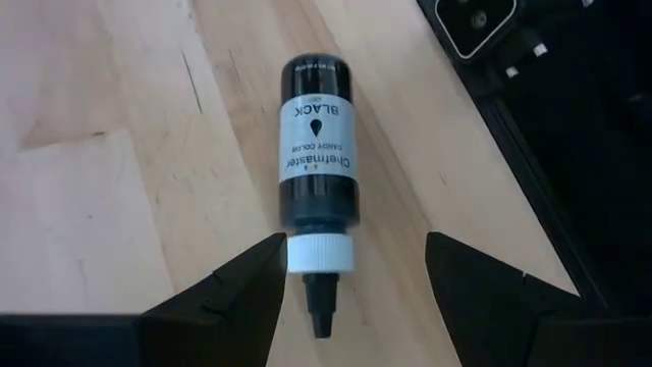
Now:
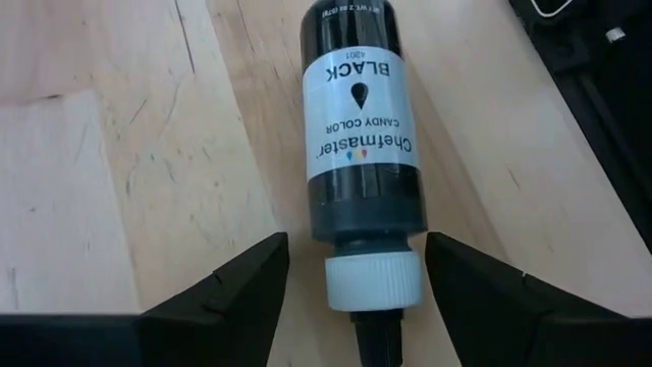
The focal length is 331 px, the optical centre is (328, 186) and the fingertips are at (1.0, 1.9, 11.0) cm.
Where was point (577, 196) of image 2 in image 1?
[489, 191]
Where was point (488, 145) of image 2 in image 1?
[421, 155]
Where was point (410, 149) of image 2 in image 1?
[348, 165]
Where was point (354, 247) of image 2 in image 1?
[306, 229]
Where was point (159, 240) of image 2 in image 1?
[182, 237]
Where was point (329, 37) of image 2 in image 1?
[299, 85]
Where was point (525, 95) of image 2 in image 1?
[450, 114]
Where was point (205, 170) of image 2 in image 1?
[213, 184]
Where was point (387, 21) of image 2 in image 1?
[339, 75]
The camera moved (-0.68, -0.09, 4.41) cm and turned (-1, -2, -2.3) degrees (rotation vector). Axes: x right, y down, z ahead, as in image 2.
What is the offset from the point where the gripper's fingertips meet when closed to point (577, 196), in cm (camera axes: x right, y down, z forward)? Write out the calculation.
Match in image 1: (489, 191)
Lens distortion: small
With the camera's turn undone = (489, 191) rotated by (1, 2, 2.3) degrees = (503, 192)
Shift in x = 503 - 577 = -74 px
Pixels from centre = 503 - 328 = 175 px
Depth = (focal length * move right - pixels from centre * move ahead) / shift = (331 * (-0.68) - 175 * 4.41) / (-74) = (-225.08 - 771.75) / (-74) = -996.83 / (-74) = 13.5 cm
Right of the camera = (x - centre x) * depth / focal length = (577 - 328) * 13.5 / 331 = 10.2 cm
Down from the camera = (y - centre y) * depth / focal length = (196 - 186) * 13.5 / 331 = 0.4 cm
Offset = (right, down, depth) - fingertips = (10.2, 0.4, 13.5) - (1.0, 1.9, 11.0) = (9.2, -1.5, 2.5) cm
If I closed now, would that point be between the fingertips? no
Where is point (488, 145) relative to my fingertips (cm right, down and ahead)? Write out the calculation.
Match in image 1: (421, 155)
Lens distortion: small
With the camera's turn undone = (421, 155) rotated by (1, 2, 2.3) degrees = (435, 153)
Shift in x = 435 - 488 = -53 px
Pixels from centre = 435 - 328 = 107 px
Depth = (focal length * move right - pixels from centre * move ahead) / shift = (331 * (-0.68) - 107 * 4.41) / (-53) = (-225.08 - 471.87) / (-53) = -696.95 / (-53) = 13.2 cm
Right of the camera = (x - centre x) * depth / focal length = (488 - 328) * 13.2 / 331 = 6.4 cm
Down from the camera = (y - centre y) * depth / focal length = (145 - 186) * 13.2 / 331 = -1.6 cm
Offset = (right, down, depth) - fingertips = (6.4, -1.6, 13.2) - (1.0, 1.9, 11.0) = (5.4, -3.5, 2.2) cm
If I closed now, would that point be between the fingertips? no
